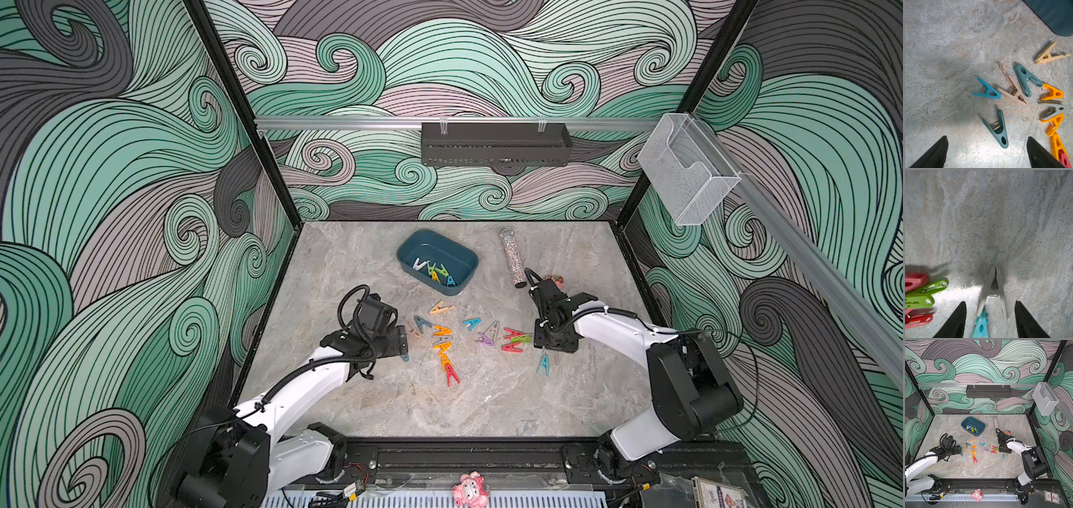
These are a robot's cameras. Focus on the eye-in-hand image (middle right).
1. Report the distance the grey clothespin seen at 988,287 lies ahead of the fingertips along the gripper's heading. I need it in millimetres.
~22 mm.
